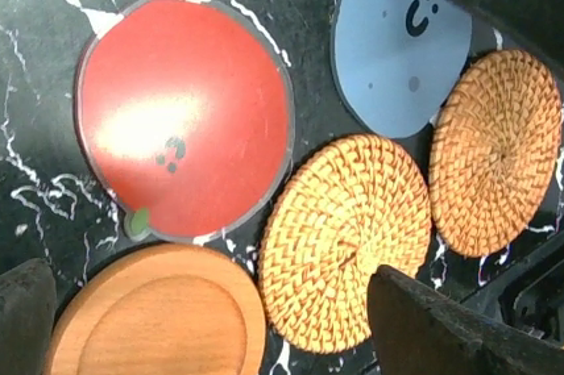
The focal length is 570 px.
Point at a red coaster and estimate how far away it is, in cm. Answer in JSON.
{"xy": [183, 117], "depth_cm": 19.8}
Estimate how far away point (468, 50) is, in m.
0.266
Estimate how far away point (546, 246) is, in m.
0.351
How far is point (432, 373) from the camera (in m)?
0.105
